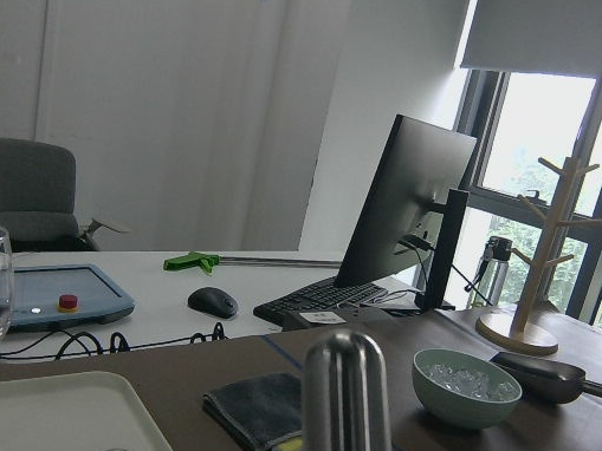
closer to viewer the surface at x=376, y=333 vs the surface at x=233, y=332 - the surface at x=376, y=333
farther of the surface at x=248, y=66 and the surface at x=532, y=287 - the surface at x=248, y=66
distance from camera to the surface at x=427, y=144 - 105.4 cm
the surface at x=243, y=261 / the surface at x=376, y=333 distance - 66.0 cm
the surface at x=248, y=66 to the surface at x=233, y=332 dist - 189.3 cm
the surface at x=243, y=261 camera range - 149.5 cm
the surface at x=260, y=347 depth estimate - 76.1 cm
